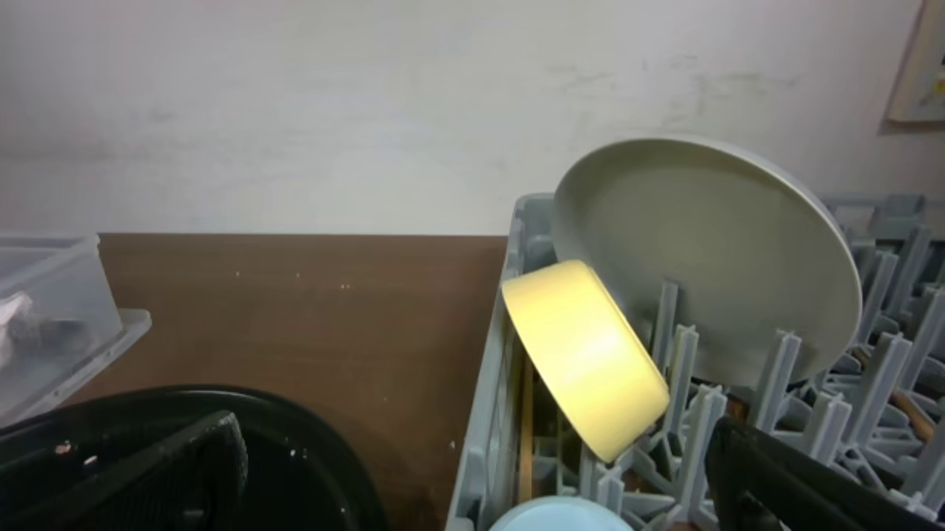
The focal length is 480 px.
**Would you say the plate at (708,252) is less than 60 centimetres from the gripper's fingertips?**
yes

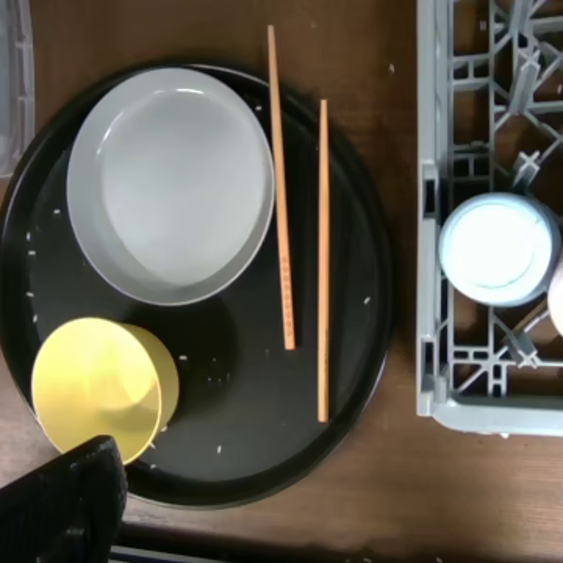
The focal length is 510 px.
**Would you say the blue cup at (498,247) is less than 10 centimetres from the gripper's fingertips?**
no

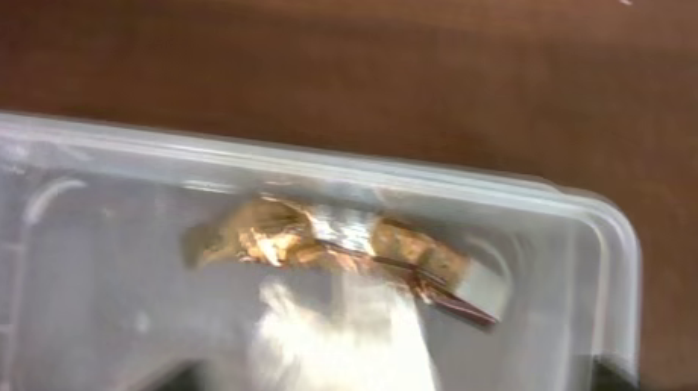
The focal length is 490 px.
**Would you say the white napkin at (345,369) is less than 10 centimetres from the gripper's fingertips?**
no

